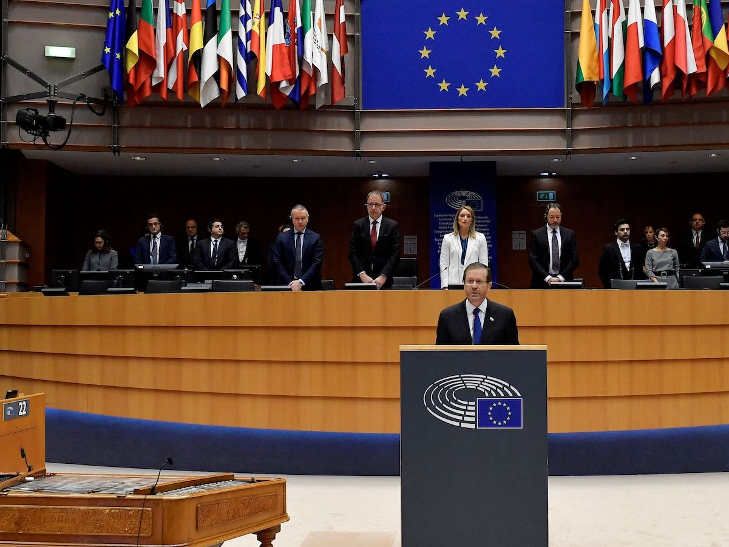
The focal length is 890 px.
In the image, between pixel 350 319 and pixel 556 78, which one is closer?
pixel 350 319

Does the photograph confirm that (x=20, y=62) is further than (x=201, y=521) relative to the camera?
Yes

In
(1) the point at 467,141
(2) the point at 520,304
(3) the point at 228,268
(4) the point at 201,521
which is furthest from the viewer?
(1) the point at 467,141

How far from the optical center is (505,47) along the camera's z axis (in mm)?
10724

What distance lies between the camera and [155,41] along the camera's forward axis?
35.6 ft

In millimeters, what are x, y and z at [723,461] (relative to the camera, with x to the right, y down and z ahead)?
(2648, 1392, 6370)

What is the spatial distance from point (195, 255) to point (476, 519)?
25.0ft

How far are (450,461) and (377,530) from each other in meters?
1.34

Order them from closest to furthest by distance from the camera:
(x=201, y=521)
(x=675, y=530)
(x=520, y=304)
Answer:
(x=201, y=521)
(x=675, y=530)
(x=520, y=304)

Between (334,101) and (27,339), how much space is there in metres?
4.77

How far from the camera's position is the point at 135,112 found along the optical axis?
11.1 meters

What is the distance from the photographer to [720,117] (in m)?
10.4

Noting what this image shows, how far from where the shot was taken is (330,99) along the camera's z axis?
35.7 feet

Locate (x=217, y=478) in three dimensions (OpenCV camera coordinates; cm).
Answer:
(-55, 77, 342)

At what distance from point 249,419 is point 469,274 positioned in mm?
2736

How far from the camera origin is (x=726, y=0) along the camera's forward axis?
408 inches

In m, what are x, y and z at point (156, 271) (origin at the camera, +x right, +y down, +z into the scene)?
(-2.03, -0.02, 8.97)

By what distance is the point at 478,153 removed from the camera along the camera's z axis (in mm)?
10889

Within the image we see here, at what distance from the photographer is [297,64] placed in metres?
10.7

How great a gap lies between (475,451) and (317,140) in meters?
7.60

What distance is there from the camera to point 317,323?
21.0 feet

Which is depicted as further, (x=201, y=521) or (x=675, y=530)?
(x=675, y=530)

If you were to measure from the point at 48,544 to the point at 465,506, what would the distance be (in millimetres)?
1744
